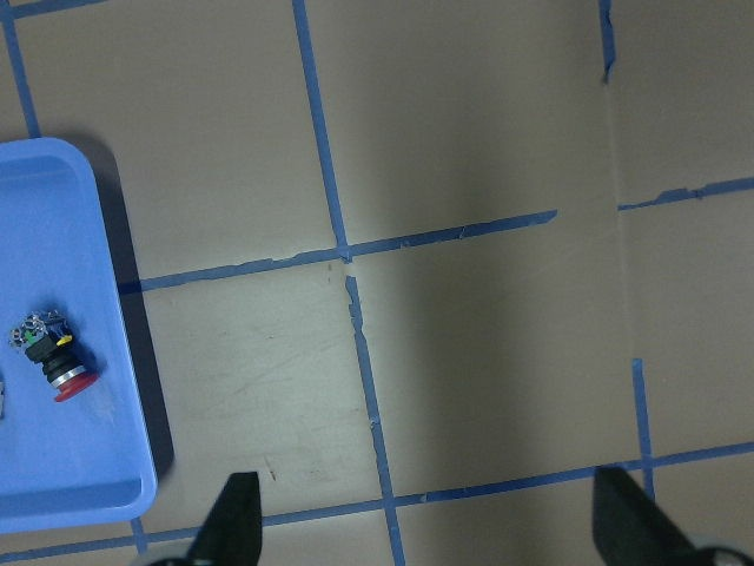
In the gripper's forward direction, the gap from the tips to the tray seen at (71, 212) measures 0.318 m.
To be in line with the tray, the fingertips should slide 0.278 m to the left.
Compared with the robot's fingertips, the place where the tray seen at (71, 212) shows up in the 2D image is higher.
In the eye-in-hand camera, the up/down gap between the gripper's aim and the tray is 0.086 m up.
